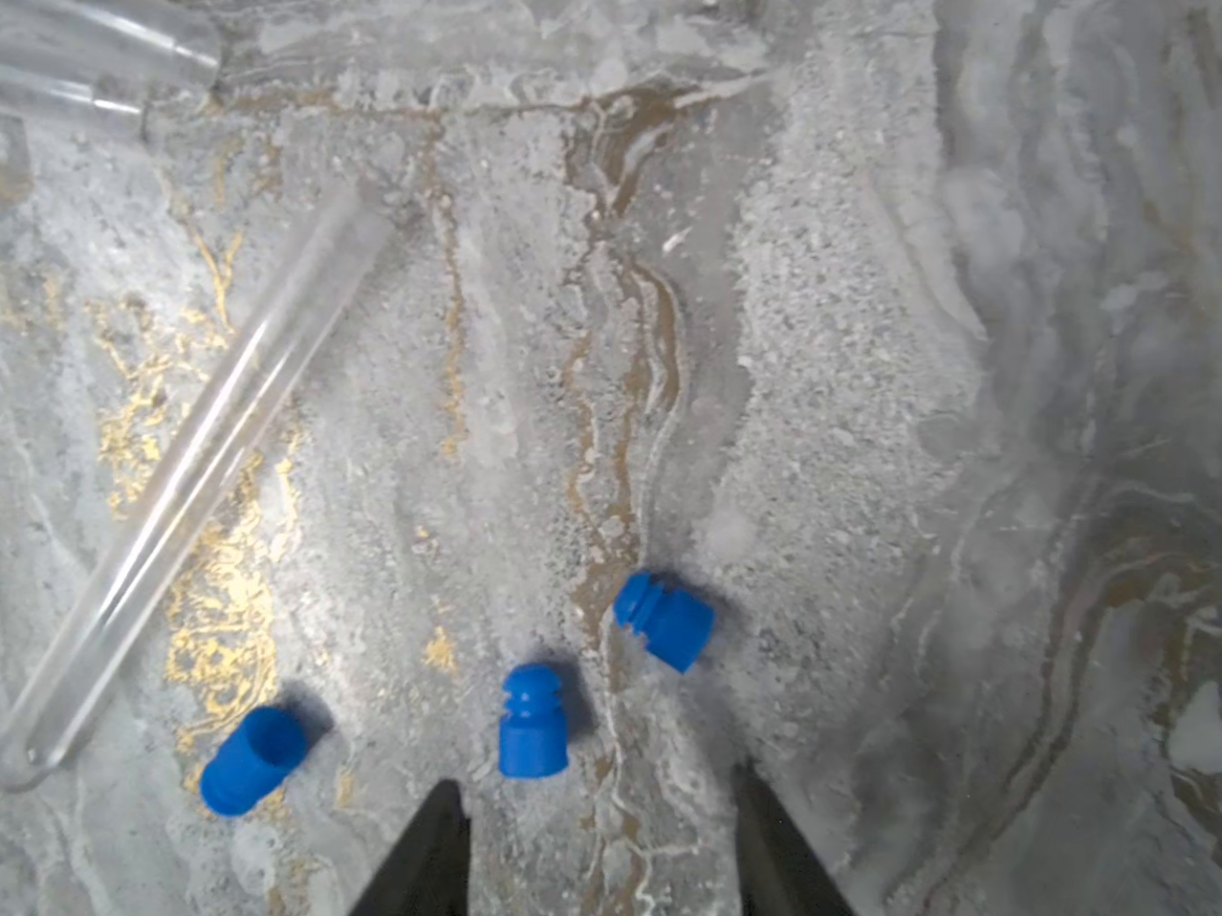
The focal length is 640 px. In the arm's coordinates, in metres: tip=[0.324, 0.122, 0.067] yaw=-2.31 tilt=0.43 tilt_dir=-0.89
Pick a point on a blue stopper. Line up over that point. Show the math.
Blue stopper: at (533, 722)
Spot straight below the gripper: (595, 672)
Gap right in the picture ≈ -0.015 m
Gap up in the picture ≈ -0.006 m
Picture right, in the arm's axes = (cos(yaw), sin(yaw)) = (cos(-2.31), sin(-2.31)) = (-0.674, -0.739)
Picture up, in the arm's axes = (-sin(yaw), cos(yaw)) = (0.739, -0.674)
Move = gap right * picture right + gap up * picture up = -0.015 * (-0.674, -0.739) + (-0.006) * (0.739, -0.674) = (0.006, 0.015) m
Target = tip + move = (0.324, 0.122) + (0.006, 0.015) = (0.330, 0.137) m
Distance to move = sqrt(0.006^2 + 0.015^2) = 0.016 m
Lined up before the move (within 0.02 m)? 0.016 < 0.02, so yes
